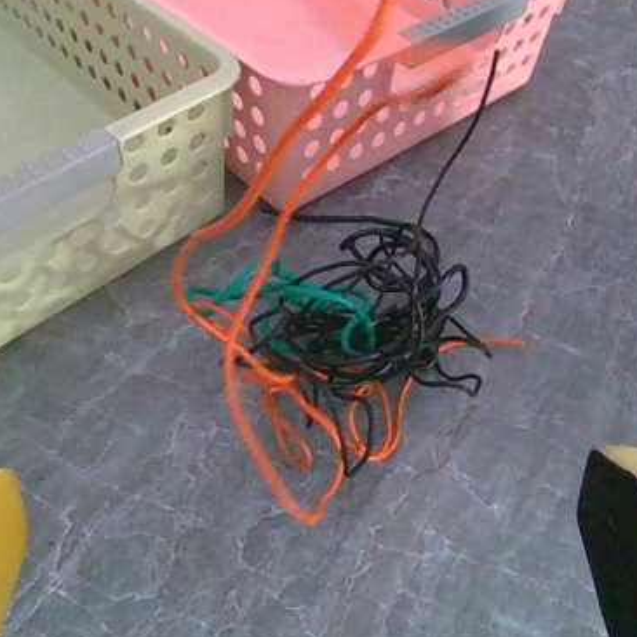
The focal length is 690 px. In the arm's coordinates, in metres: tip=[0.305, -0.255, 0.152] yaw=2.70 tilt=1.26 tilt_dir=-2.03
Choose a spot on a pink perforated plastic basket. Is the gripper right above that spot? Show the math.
Pink perforated plastic basket: pixel (474, 4)
Spot straight below the gripper: below the image
Error right in the image ~ 0.082 m
Error up in the image ~ 0.253 m
Image right, in the arm's axes = (cos(yaw), sin(yaw)) = (cos(2.70), sin(2.70)) = (-0.904, 0.427)
Image up, in the arm's axes = (-sin(yaw), cos(yaw)) = (-0.427, -0.904)
Move = error right * image right + error up * image up = 0.082 * (-0.904, 0.427) + 0.253 * (-0.427, -0.904) = (-0.182, -0.194) m
Goal = tip + move = (0.305, -0.255) + (-0.182, -0.194) = (0.123, -0.449) m
Distance to move = sqrt((-0.182)**2 + (-0.194)**2) = 0.266 m
Lined up (within 0.02 m)? 0.266 >= 0.02, so no
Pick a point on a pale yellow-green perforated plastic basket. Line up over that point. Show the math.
Pale yellow-green perforated plastic basket: pixel (4, 187)
Spot straight below the gripper: below the image
Error right in the image ~ -0.093 m
Error up in the image ~ 0.123 m
Image right, in the arm's axes = (cos(yaw), sin(yaw)) = (cos(2.70), sin(2.70)) = (-0.904, 0.427)
Image up, in the arm's axes = (-sin(yaw), cos(yaw)) = (-0.427, -0.904)
Move = error right * image right + error up * image up = -0.093 * (-0.904, 0.427) + 0.123 * (-0.427, -0.904) = (0.032, -0.151) m
Goal = tip + move = (0.305, -0.255) + (0.032, -0.151) = (0.337, -0.406) m
Distance to move = sqrt(0.032**2 + (-0.151)**2) = 0.154 m
Lined up already (within 0.02 m)? 0.154 >= 0.02, so no
